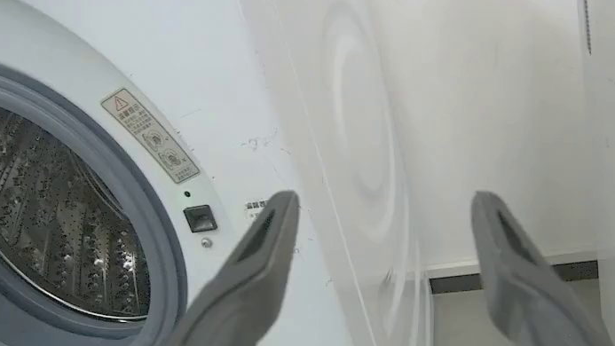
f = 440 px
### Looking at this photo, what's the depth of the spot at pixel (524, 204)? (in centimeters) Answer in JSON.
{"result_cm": 77.5}

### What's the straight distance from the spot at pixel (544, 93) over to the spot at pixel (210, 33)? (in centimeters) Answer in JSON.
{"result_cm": 61.7}

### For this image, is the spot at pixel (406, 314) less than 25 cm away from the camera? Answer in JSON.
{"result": false}

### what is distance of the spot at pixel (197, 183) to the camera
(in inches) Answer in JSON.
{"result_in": 14.0}

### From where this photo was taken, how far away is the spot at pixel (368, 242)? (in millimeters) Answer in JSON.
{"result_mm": 464}

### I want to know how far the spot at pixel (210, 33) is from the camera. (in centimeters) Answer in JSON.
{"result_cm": 28.6}

